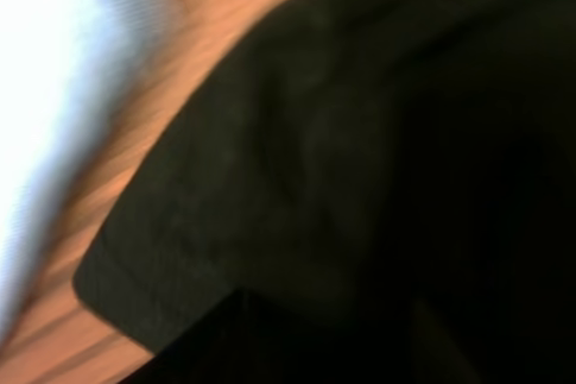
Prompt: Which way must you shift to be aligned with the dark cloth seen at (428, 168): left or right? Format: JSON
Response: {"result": "right"}

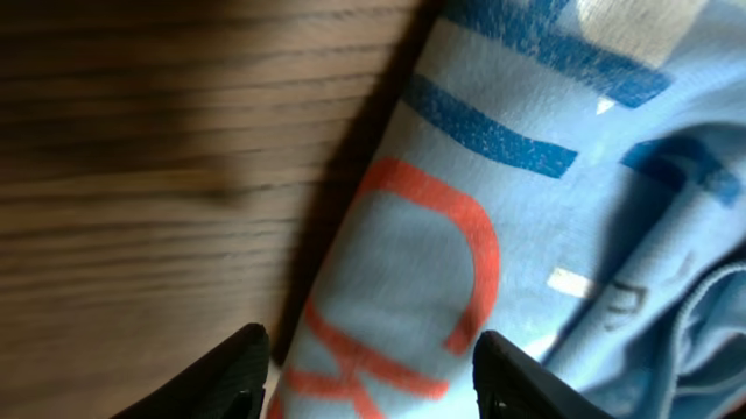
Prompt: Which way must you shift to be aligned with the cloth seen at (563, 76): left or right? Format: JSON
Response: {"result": "right"}

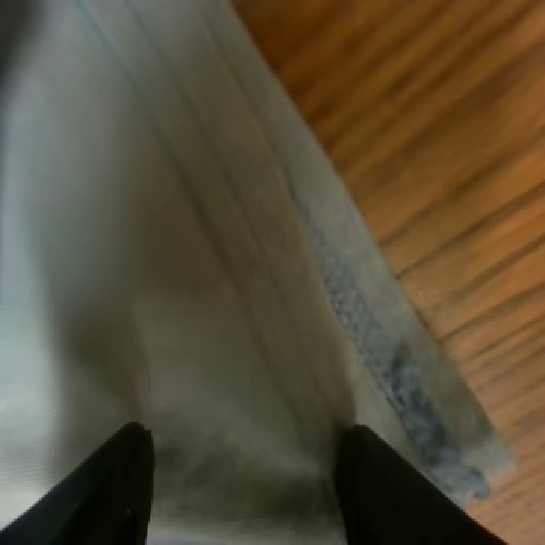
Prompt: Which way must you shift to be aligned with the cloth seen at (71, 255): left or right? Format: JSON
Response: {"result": "left"}

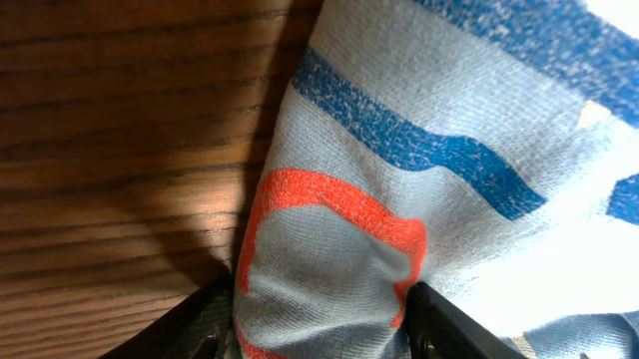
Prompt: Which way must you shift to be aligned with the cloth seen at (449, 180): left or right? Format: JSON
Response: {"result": "right"}

